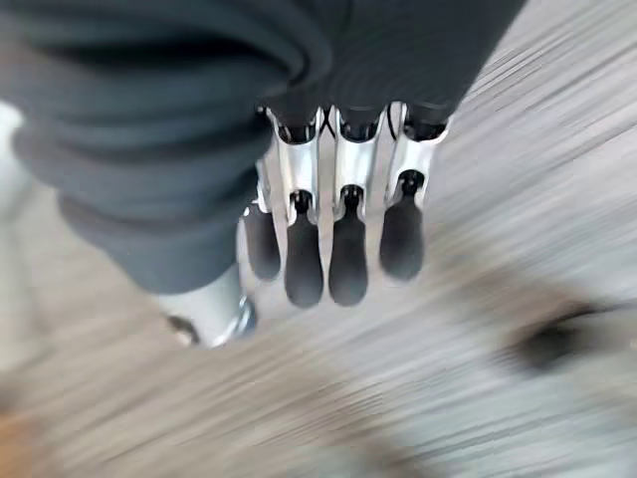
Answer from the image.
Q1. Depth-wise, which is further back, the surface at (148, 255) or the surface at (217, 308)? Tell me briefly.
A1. My answer is the surface at (217, 308).

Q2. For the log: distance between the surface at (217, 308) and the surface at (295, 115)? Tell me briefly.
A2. Approximately 86 mm.

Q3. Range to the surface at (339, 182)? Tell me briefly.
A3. Estimated at 131 mm.

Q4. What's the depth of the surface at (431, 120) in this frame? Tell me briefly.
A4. Roughly 103 mm from the viewpoint.

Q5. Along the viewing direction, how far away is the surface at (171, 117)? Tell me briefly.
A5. The depth is 56 mm.

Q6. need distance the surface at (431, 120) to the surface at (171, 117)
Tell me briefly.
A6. Roughly 83 mm in a straight line.

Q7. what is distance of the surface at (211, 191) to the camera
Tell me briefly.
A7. It's roughly 84 mm from the lens.

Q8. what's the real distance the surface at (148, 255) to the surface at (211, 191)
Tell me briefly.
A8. approx 34 mm

